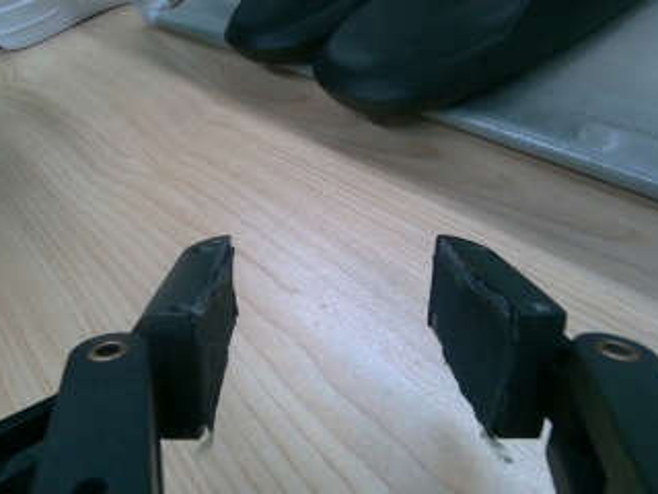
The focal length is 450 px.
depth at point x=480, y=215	0.190 m
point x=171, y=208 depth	0.234 m
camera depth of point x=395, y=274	0.182 m
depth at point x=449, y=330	0.094 m
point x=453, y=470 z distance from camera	0.138 m
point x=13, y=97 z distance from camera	0.360 m
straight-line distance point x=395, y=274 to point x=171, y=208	0.127 m
